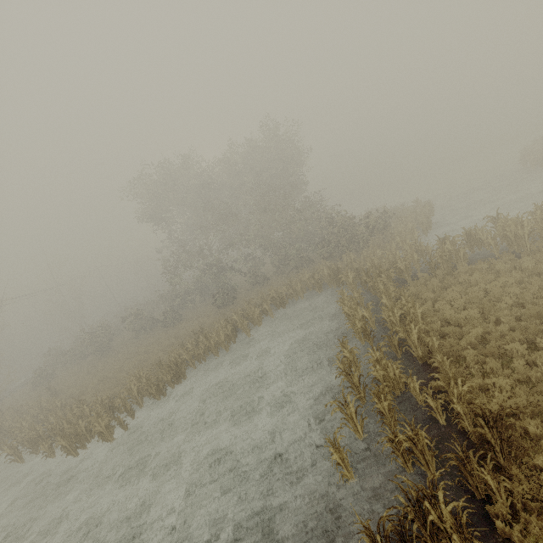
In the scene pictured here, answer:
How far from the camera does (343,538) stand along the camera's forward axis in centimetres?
622

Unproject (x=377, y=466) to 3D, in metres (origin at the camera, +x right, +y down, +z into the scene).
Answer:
(2.88, 5.27, 7.34)

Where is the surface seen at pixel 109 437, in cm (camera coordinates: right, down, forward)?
(-850, 872, 1427)

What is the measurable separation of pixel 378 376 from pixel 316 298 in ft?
39.7

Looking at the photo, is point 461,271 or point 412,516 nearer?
point 412,516

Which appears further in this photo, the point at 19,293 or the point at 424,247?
the point at 19,293

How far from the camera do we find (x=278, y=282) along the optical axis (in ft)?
92.8

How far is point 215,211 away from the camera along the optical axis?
30.8 m

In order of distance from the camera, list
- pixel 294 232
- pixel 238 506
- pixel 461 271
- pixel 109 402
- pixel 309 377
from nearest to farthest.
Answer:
pixel 238 506
pixel 309 377
pixel 461 271
pixel 109 402
pixel 294 232

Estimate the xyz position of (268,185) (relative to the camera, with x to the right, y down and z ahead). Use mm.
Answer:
(-307, -8901, 28062)

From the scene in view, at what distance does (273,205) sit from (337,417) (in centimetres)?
2177

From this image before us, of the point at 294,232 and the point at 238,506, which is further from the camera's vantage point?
the point at 294,232

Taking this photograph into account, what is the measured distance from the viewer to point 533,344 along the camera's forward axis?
864 cm

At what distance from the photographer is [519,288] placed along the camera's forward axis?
1109 centimetres

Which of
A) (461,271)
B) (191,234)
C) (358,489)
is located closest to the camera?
(358,489)

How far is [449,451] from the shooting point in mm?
6855

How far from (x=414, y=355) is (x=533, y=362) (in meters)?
3.35

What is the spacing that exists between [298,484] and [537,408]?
655 cm

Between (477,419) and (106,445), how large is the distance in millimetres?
16867

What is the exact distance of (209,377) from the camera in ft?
54.1

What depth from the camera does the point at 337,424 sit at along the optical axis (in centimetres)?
922

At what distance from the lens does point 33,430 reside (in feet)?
54.4
